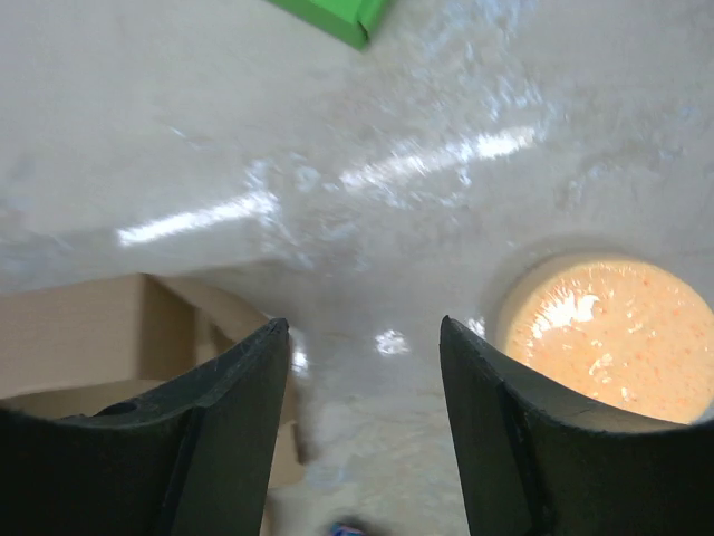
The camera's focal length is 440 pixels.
Question: In this picture, how far from the camera is the spot at (47,137) (millimetres)?
Answer: 286 mm from the camera.

Question: In this picture, how far from the camera is the spot at (358,179) (millimetres)?
Answer: 266 mm from the camera.

Question: In this picture, how far from the camera is the spot at (412,166) (millimetres)?
Answer: 261 mm from the camera.

Question: In this picture, how far from the camera is the spot at (414,198) (millimetres)?
Answer: 264 mm from the camera.

Question: In this picture, how far from the camera is the spot at (498,89) (millimetres)?
Answer: 250 mm from the camera.

